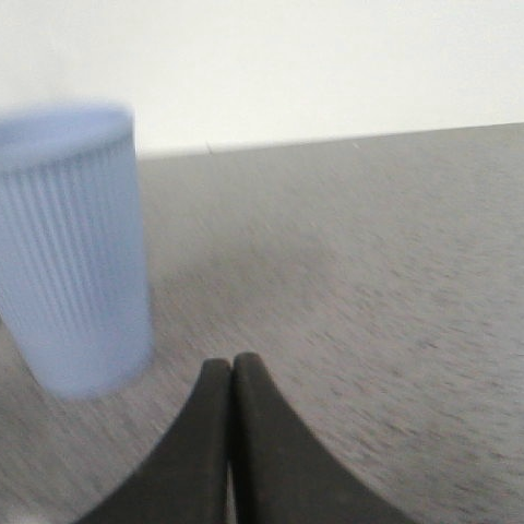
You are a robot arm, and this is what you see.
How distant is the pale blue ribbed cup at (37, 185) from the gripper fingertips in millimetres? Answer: 110 mm
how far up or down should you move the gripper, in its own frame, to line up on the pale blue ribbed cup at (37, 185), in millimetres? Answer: up: 27 mm
